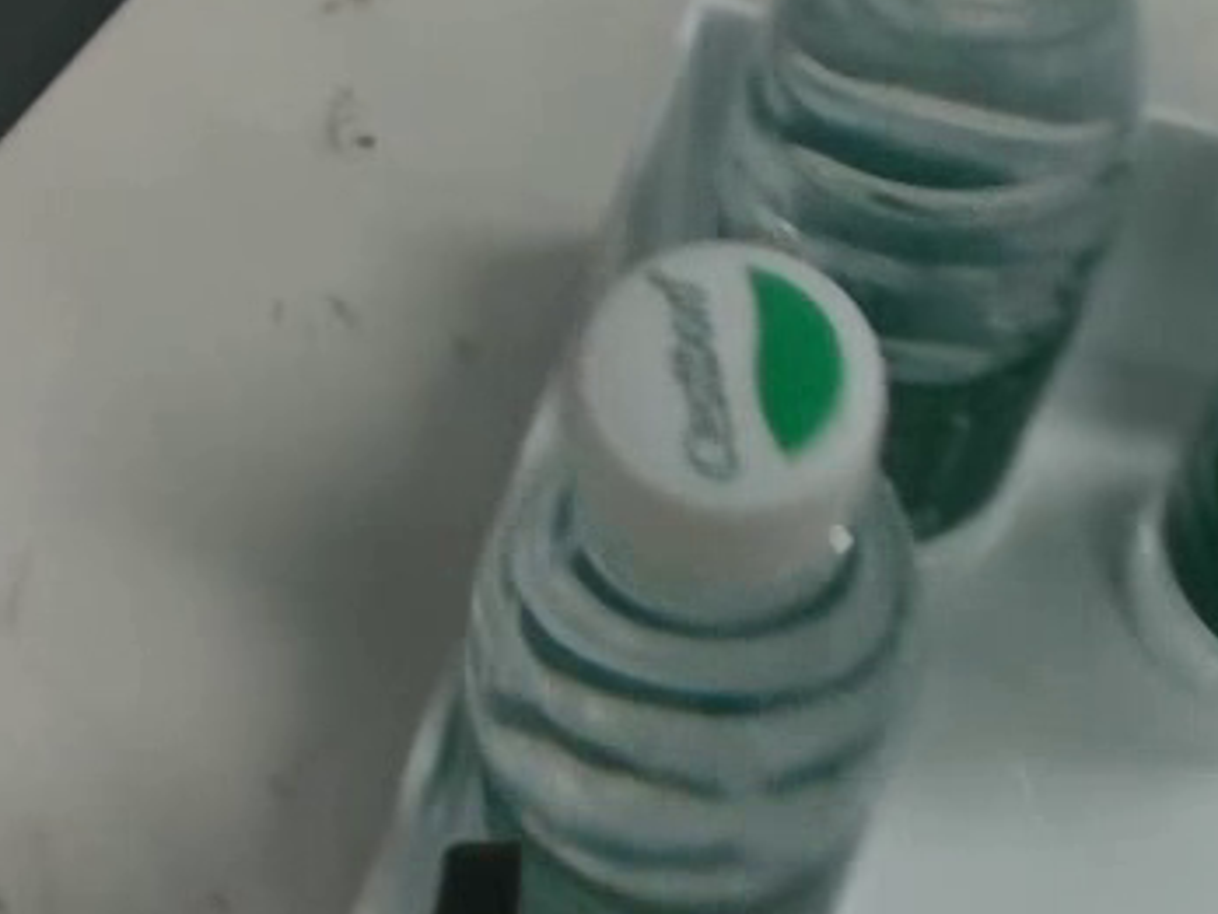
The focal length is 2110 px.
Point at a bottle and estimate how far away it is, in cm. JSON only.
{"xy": [932, 120], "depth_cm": 27.4}
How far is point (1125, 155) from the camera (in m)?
0.291
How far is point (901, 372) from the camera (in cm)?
31.5
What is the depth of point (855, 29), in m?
0.273
